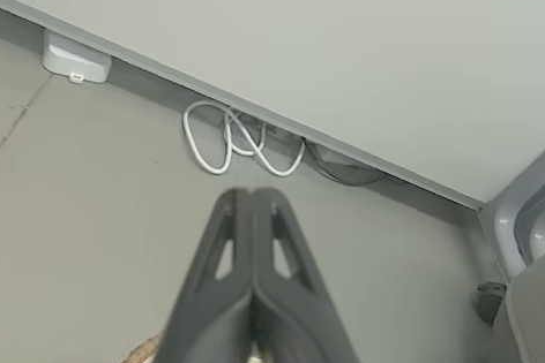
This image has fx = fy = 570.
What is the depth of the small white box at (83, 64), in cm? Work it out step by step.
True span ≈ 9.0 cm
Opposite edges: (45, 48), (106, 75)
Apparent span = √((106 - 45)² + (75 - 48)²) = 67 px
Depth = focal length × true span / apparent span = 570 × 9.0 / 67 = 76.6 cm
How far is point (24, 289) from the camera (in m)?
0.560
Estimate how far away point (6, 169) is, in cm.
64.9
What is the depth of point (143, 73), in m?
0.895
